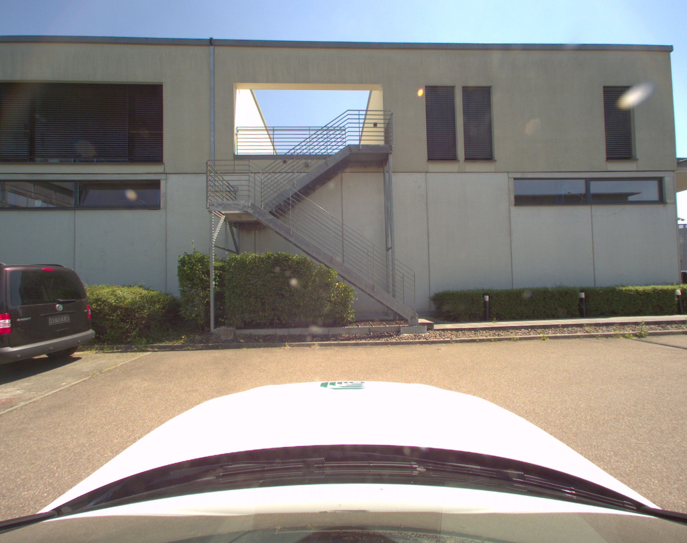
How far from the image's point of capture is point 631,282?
9710mm

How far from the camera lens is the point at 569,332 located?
677 centimetres

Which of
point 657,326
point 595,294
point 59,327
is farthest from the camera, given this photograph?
point 595,294

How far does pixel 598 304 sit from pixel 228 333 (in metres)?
10.5

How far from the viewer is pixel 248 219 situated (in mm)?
7852

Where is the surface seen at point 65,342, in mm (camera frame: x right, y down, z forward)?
(-4947, 1255, 4794)

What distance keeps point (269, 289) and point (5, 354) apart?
434cm

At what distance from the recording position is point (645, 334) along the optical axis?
6.75 metres

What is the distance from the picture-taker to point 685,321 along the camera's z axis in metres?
6.84

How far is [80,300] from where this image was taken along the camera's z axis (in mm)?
5161

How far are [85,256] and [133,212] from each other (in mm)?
2046

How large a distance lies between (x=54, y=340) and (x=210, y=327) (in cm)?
302

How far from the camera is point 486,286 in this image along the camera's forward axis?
9477 mm

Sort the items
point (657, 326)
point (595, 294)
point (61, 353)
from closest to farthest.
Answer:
point (61, 353)
point (657, 326)
point (595, 294)

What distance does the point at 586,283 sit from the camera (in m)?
9.64

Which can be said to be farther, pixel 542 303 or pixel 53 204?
pixel 53 204

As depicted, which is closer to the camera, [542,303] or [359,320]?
[359,320]

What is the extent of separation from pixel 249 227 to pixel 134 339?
4435 millimetres

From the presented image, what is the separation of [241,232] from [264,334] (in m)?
3.89

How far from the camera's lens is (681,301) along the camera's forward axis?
8.73 metres

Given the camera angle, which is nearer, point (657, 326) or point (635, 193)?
point (657, 326)

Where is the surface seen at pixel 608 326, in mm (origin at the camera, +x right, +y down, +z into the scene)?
(6762, 1394, 7164)

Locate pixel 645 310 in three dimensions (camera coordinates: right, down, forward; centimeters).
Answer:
(901, 117, 841)
